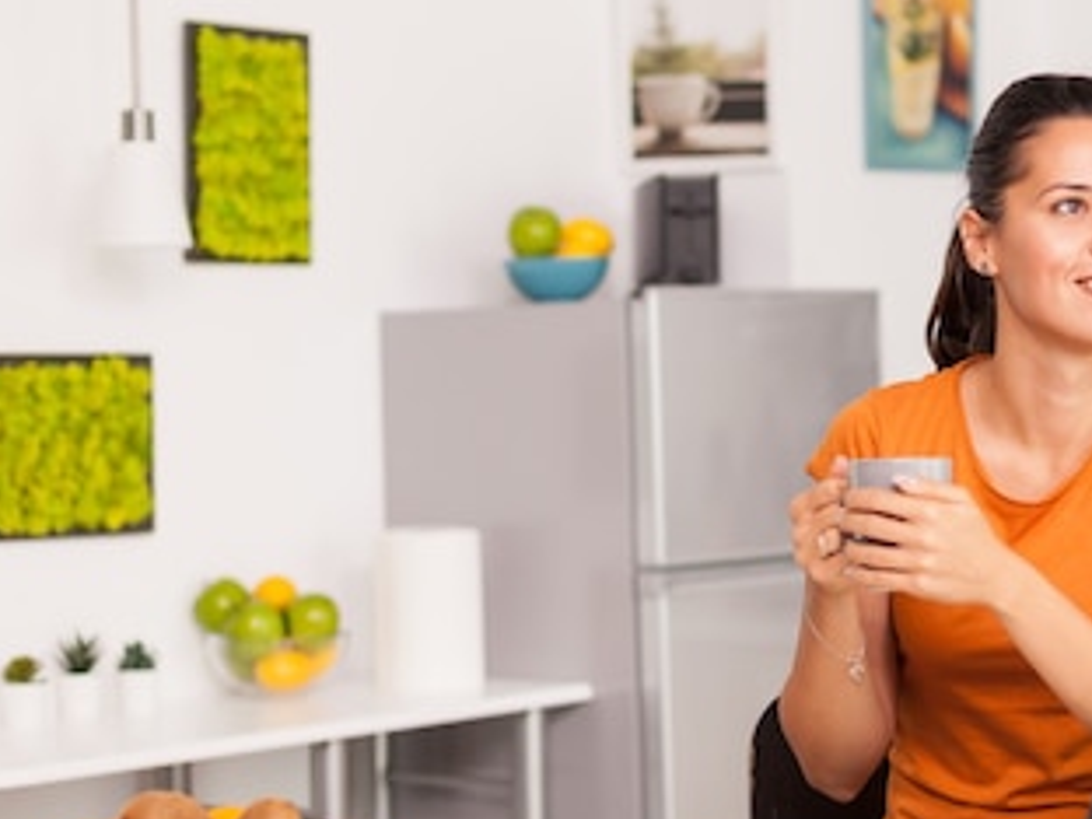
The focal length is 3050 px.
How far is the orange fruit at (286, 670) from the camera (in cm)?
447.7
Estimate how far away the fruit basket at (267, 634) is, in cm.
448.8
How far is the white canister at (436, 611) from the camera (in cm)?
455.1
